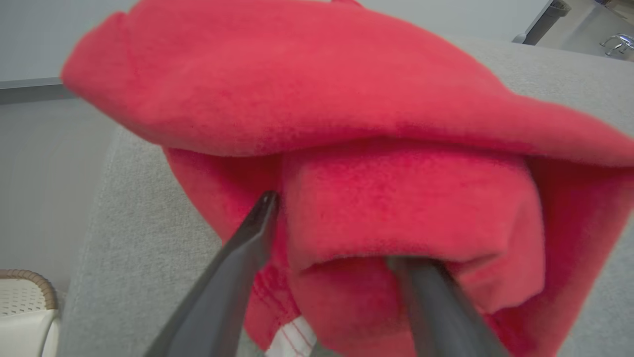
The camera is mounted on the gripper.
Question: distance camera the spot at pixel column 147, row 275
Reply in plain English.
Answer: The spot at pixel column 147, row 275 sits 14.7 cm from the camera.

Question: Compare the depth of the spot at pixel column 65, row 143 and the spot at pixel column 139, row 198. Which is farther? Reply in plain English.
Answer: Of the spot at pixel column 65, row 143 and the spot at pixel column 139, row 198, the more distant from the viewpoint is the spot at pixel column 65, row 143.

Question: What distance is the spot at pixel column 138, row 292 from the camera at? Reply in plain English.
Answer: From the lens, the spot at pixel column 138, row 292 is about 14.2 cm away.

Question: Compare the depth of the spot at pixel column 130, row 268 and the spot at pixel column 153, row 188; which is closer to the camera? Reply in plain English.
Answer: In the depth comparison of the spot at pixel column 130, row 268 and the spot at pixel column 153, row 188, the closer one is the spot at pixel column 130, row 268.

